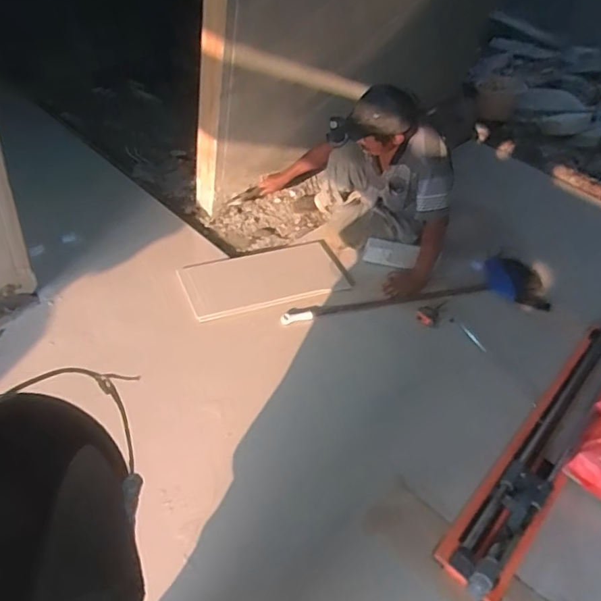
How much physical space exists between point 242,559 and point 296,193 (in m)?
1.514

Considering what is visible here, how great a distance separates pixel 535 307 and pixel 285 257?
3.156 ft

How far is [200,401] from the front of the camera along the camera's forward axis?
161.9 centimetres

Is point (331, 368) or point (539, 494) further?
point (331, 368)

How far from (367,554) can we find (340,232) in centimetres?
117.6

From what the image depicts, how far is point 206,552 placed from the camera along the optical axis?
4.371ft

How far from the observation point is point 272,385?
67.68 inches

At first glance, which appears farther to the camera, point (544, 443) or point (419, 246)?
point (419, 246)

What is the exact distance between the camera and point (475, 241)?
2.294m

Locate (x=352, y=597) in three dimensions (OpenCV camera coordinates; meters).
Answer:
(0.121, 0.702, 1.312)

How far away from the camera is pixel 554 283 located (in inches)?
85.85

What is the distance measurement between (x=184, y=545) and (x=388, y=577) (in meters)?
0.502

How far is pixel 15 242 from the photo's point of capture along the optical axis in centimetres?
167.6

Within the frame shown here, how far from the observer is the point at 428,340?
1947 millimetres

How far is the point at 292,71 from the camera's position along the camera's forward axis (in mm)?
1999

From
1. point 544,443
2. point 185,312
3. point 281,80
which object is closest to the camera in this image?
point 544,443

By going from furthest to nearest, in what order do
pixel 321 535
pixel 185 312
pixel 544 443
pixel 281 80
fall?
pixel 281 80
pixel 185 312
pixel 544 443
pixel 321 535

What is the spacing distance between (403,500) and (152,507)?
26.80 inches

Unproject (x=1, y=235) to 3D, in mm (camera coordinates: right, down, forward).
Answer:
(-956, -209, 1646)

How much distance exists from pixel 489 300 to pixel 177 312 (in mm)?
1162

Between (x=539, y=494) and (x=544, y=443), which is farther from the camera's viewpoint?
(x=544, y=443)

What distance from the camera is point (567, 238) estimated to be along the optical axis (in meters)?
2.367

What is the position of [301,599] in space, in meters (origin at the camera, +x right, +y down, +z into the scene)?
(0.000, 0.706, 1.301)
